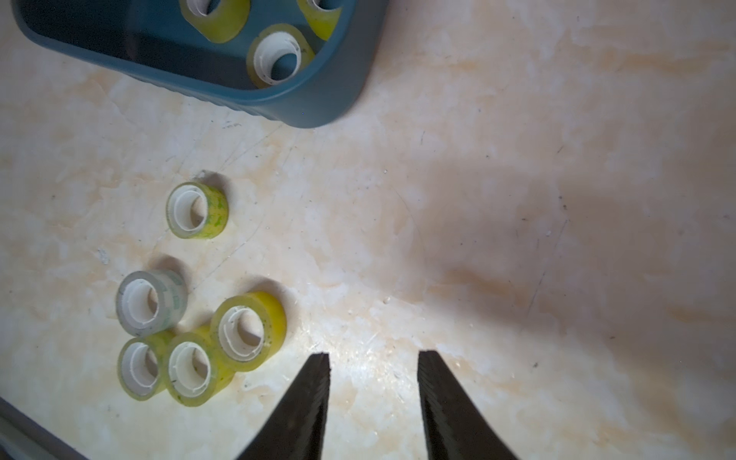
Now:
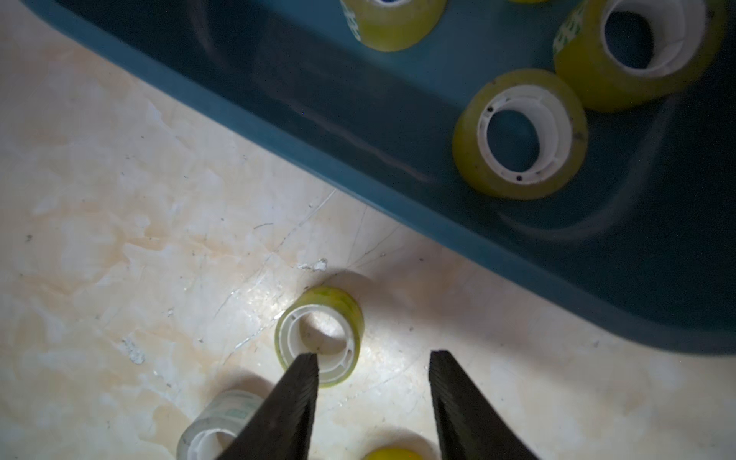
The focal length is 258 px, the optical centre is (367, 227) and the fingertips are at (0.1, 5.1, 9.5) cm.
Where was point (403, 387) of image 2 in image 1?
[254, 245]
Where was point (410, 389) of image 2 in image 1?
[259, 246]
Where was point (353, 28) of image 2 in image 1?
[203, 34]
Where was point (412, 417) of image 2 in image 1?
[263, 266]
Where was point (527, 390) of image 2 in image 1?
[330, 230]
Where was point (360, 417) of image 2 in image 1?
[231, 273]
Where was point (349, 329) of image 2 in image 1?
[205, 199]
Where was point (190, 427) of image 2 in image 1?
[123, 282]
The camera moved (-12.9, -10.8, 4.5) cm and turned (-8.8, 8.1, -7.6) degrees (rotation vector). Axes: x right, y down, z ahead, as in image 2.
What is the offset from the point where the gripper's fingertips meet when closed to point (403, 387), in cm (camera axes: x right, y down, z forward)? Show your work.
Match in image 1: (254, 245)
Lens distortion: small
With the camera's turn undone = (254, 245) rotated by (8.8, -8.1, 7.6) degrees = (208, 186)
Parallax in y = 186 − 387 = -201 px
Pixels from centre = 186 − 227 = -41 px
Depth = (focal length × move down − pixels from centre × move ahead) / parallax = (258 × (-10.8) − (-41) × 4.5) / (-201) = (-2786.4 − (-184.5)) / (-201) = -2601.9 / (-201) = 12.9 cm
Right of the camera ≈ 1.8 cm
Down from the camera ≈ 7.4 cm
Offset = (right, down, depth) − fingertips = (1.8, 7.4, 12.9) − (0.1, 5.1, 9.5) = (1.7, 2.3, 3.4) cm
Would the fingertips close on that exact spot? no
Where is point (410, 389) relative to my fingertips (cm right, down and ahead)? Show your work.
Match in image 1: (259, 246)
Lens distortion: small
With the camera's turn undone = (259, 246) rotated by (8.8, -8.1, 7.6) degrees = (213, 188)
Parallax in y = 188 − 389 = -201 px
Pixels from centre = 188 − 227 = -39 px
Depth = (focal length × move down − pixels from centre × move ahead) / parallax = (258 × (-10.8) − (-39) × 4.5) / (-201) = (-2786.4 − (-175.5)) / (-201) = -2610.9 / (-201) = 13.0 cm
Right of the camera ≈ 2.2 cm
Down from the camera ≈ 7.6 cm
Offset = (right, down, depth) − fingertips = (2.2, 7.6, 13.0) − (0.1, 5.1, 9.5) = (2.1, 2.5, 3.5) cm
Would the fingertips close on that exact spot? no
